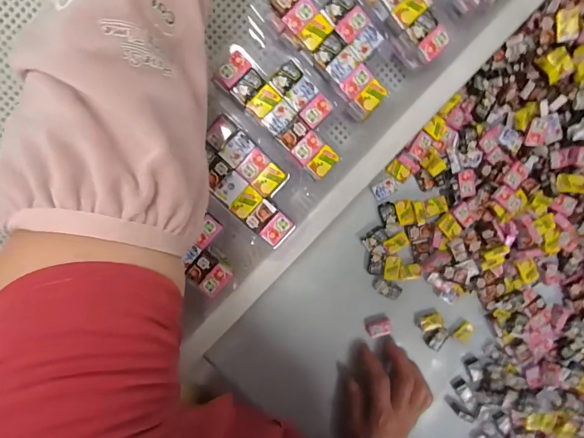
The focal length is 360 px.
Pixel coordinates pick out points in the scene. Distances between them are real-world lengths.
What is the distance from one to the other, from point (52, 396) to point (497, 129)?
16.26 inches

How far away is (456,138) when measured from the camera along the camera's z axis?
0.377m

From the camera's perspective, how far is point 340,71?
0.291 meters

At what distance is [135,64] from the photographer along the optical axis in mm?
167

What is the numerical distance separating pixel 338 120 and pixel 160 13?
0.643 ft

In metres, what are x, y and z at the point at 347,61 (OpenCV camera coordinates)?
(0.045, -0.127, 0.289)

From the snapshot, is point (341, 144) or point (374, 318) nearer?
point (341, 144)

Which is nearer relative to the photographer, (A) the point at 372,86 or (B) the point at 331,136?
(A) the point at 372,86

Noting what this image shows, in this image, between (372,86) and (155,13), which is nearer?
(155,13)

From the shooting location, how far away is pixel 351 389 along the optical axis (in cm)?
39.5

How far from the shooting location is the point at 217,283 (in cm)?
30.1

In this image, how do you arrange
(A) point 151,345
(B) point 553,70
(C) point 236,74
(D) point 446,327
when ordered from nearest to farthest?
(A) point 151,345, (C) point 236,74, (B) point 553,70, (D) point 446,327

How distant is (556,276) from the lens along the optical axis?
1.357 feet

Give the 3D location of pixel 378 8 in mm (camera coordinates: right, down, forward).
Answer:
(71, -173, 294)

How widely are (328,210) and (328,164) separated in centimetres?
4.0

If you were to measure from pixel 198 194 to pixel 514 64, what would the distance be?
346 millimetres

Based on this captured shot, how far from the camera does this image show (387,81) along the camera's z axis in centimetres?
34.3

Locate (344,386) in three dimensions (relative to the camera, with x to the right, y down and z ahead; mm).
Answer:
(59, 187, 400)

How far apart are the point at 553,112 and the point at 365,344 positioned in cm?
30.6

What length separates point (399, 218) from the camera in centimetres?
38.4

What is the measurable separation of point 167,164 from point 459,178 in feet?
1.037

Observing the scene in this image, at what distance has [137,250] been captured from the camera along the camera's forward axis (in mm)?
160

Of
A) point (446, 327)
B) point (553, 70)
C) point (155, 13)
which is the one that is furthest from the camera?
point (446, 327)
